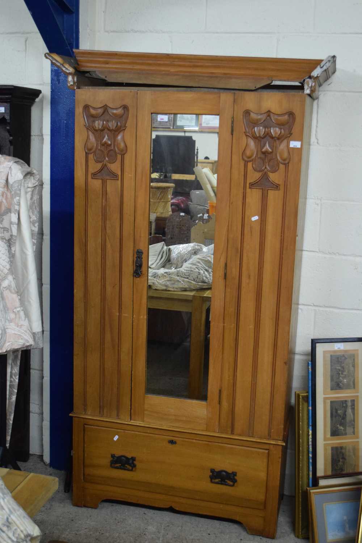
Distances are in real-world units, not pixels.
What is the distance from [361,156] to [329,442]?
1.24 m

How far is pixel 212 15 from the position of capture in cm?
241

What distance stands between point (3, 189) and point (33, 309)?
0.48 metres

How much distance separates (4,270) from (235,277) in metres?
0.88

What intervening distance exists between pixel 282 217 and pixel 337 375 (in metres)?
0.76

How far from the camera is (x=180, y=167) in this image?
211cm

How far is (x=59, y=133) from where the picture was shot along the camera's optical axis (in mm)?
2541

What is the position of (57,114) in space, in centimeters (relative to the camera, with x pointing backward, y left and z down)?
(-253, 57, -72)

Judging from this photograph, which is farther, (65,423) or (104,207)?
(65,423)

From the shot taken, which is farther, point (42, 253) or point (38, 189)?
point (42, 253)

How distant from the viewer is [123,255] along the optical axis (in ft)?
7.34

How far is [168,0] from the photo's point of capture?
7.99ft

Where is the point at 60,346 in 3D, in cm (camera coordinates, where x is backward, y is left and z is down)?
(-271, 59, 37)

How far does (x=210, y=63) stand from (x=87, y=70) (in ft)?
1.62

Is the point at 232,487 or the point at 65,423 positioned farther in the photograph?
the point at 65,423

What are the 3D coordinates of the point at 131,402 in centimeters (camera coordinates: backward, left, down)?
(-234, 21, 56)

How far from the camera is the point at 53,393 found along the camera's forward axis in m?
2.75

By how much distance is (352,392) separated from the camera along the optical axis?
2367 millimetres

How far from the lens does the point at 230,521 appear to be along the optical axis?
2.45 meters

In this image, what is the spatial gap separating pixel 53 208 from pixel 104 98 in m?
0.69

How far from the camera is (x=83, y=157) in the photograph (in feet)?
7.25
